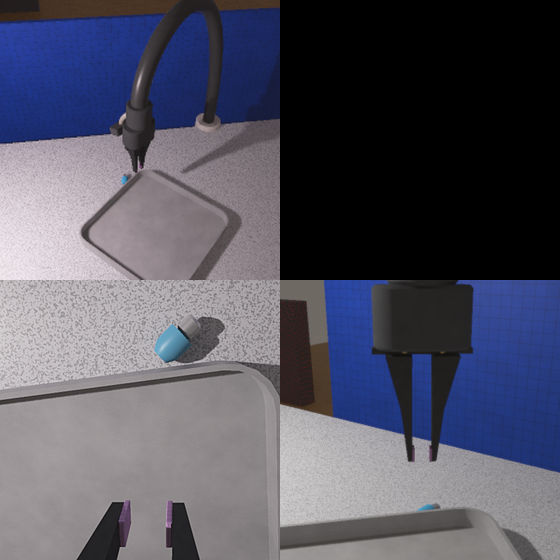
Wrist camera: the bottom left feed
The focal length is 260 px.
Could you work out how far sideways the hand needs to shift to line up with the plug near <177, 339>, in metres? right by 0.013m
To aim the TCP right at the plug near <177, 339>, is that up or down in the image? up
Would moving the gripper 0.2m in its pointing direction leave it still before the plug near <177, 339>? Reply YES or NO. NO
